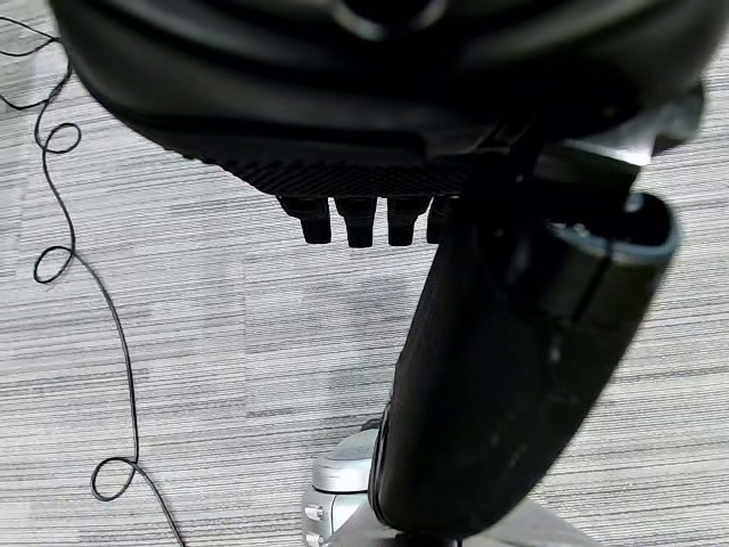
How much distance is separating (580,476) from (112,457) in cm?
80.3

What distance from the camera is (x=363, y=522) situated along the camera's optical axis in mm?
118

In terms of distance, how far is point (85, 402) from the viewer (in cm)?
64.5

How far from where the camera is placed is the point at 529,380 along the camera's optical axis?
0.05 metres

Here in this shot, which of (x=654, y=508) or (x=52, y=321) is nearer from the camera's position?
(x=654, y=508)

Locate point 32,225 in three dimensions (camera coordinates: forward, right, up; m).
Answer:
(0.749, -0.774, 0.133)

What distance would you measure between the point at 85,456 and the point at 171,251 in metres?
0.40

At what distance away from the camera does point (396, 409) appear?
0.263ft

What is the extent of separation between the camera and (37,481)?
0.62m

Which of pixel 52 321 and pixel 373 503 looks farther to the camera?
pixel 52 321

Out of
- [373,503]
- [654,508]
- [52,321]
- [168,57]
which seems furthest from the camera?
[52,321]

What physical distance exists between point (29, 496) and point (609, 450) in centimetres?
102.4

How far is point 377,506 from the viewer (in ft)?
0.34

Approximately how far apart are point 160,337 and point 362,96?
29.77 inches

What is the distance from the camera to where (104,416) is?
63.6 centimetres

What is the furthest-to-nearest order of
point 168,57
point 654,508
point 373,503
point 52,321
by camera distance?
1. point 52,321
2. point 654,508
3. point 373,503
4. point 168,57

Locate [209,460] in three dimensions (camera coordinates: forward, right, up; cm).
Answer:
(60.0, -30.5, -30.5)

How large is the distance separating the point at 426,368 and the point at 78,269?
913 millimetres

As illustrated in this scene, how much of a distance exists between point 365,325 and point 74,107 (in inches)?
34.39

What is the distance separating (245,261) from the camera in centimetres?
67.8

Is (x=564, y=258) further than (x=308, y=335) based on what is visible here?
No

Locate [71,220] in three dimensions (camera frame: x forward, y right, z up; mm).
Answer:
(740, -675, 140)

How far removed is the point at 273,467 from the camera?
0.59 m
